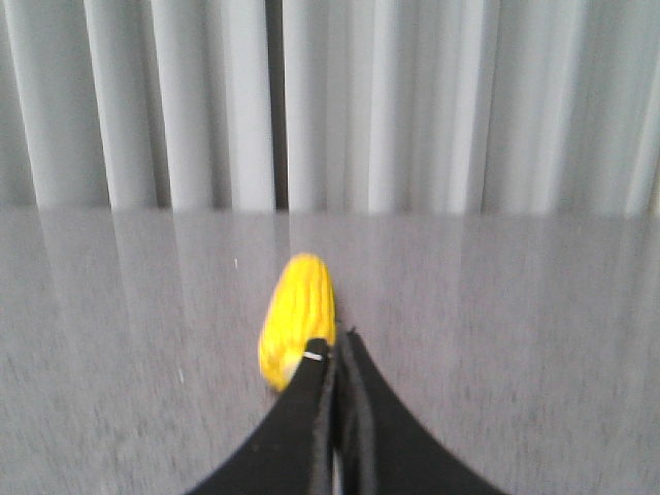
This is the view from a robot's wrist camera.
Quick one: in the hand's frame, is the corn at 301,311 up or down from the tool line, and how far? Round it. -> down 10 centimetres
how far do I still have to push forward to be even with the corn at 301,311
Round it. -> 20 centimetres
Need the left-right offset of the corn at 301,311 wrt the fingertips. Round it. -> left 2 centimetres
